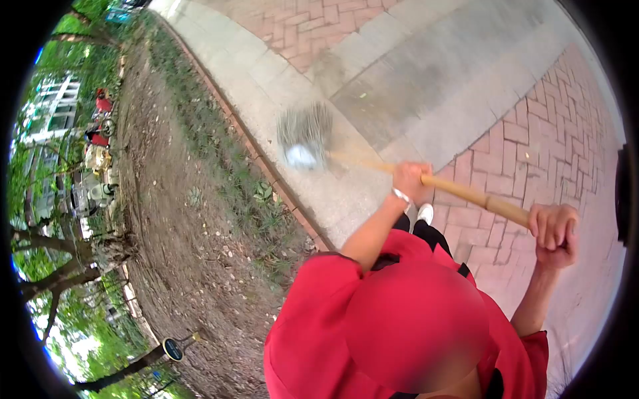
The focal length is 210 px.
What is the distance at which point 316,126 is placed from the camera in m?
1.041

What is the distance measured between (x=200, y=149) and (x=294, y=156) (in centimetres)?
99.6

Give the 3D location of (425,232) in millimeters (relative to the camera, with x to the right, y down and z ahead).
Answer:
(505, 173, 873)

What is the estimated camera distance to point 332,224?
133.2 cm

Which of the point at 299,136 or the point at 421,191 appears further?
the point at 299,136

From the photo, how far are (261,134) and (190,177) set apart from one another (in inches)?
33.77

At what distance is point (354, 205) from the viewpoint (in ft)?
4.161

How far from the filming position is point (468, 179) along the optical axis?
991mm

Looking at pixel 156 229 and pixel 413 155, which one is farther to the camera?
pixel 156 229

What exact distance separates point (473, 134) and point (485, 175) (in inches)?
10.08

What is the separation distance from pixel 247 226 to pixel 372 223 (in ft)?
4.010

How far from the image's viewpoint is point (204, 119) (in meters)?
1.555

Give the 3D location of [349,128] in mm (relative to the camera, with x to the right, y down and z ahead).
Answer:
(186, -409, 1194)

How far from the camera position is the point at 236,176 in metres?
1.440

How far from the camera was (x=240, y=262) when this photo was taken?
1.526m

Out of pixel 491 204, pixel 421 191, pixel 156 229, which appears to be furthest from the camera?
pixel 156 229

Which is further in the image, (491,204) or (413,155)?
(413,155)

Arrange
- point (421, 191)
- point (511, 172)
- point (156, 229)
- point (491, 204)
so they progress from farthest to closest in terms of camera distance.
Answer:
point (156, 229) > point (511, 172) > point (421, 191) > point (491, 204)

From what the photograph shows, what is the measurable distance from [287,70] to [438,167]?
47.86 inches

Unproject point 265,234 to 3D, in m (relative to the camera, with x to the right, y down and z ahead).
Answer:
(-0.385, 0.280, 1.423)

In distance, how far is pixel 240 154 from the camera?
4.727 ft

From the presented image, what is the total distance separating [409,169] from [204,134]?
67.17 inches

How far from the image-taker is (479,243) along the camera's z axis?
1.005m
